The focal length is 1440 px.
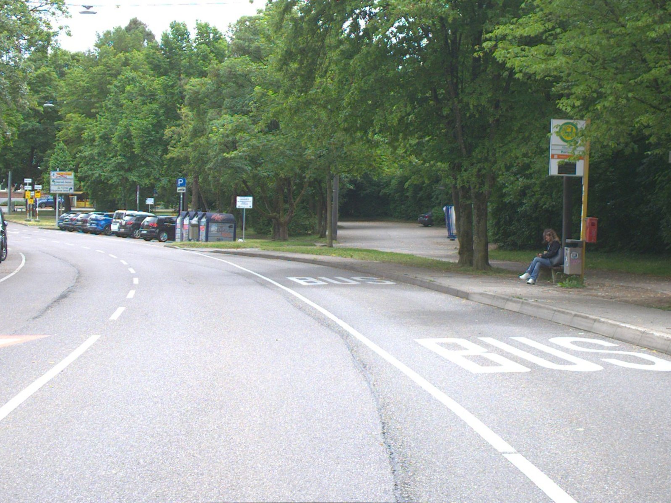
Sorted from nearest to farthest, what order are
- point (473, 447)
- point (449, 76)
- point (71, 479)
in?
point (71, 479)
point (473, 447)
point (449, 76)

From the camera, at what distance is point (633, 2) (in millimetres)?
26123

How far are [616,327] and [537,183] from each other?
127ft

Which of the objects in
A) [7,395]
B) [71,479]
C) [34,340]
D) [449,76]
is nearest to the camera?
[71,479]

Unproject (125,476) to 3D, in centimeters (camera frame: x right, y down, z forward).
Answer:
(-125, 133, 851)

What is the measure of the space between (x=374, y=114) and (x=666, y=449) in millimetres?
34137

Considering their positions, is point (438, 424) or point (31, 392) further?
point (31, 392)

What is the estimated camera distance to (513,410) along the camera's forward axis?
11.4 m

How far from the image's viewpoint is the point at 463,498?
7959mm

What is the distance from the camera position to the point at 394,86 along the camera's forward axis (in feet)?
134

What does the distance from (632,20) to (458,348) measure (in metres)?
10.2

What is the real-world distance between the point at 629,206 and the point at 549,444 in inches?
1577

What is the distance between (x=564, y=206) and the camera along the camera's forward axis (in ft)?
183

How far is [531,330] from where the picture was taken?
18901 mm

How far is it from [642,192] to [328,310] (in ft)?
92.7

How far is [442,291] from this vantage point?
92.6ft

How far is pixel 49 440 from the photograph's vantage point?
9.79m

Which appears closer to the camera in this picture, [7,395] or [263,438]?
[263,438]

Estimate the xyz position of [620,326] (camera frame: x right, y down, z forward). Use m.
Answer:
(3.58, 0.94, 18.13)

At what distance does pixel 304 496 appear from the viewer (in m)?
7.95

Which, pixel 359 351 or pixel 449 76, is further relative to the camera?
pixel 449 76

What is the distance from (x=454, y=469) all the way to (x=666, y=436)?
2.09 m

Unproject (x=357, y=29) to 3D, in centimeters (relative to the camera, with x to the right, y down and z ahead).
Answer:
(59, -602, 3933)
